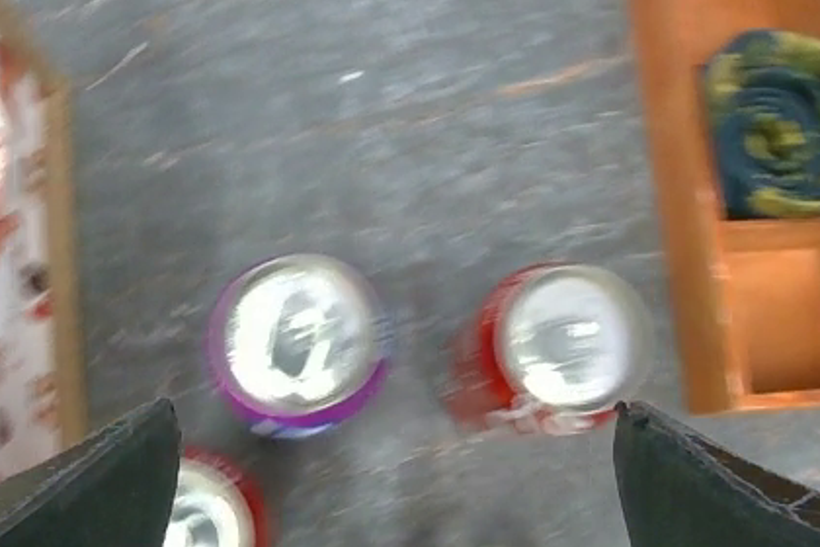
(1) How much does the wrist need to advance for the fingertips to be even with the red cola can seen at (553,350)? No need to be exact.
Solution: ~0.09 m
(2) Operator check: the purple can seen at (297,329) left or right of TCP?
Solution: left
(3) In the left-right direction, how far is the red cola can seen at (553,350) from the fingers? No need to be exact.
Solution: 0.06 m right
